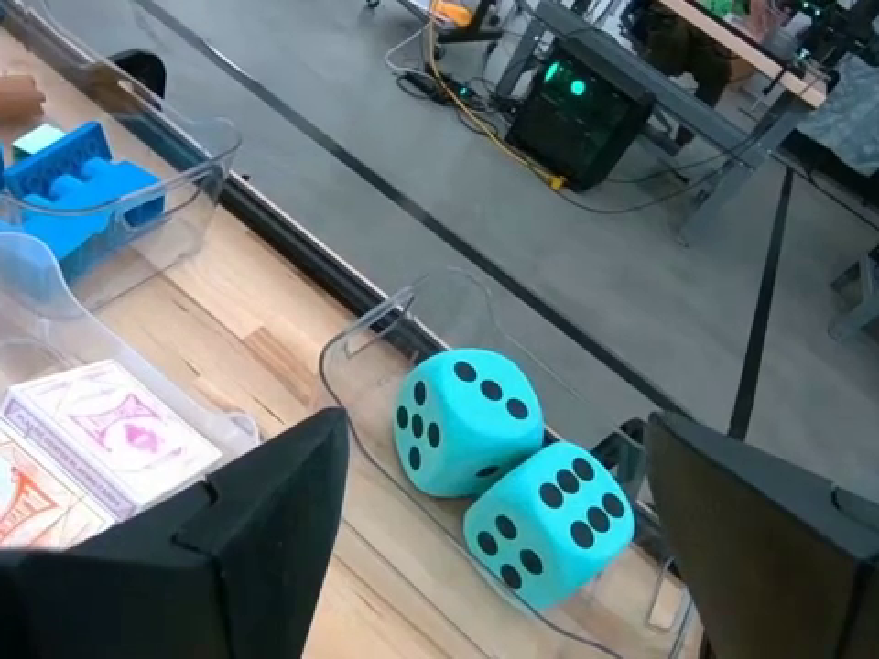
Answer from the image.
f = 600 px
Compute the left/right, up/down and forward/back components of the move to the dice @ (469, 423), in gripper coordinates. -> 0.2 inches right, 5.3 inches down and 9.5 inches forward
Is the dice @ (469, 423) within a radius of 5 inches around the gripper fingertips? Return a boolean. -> false
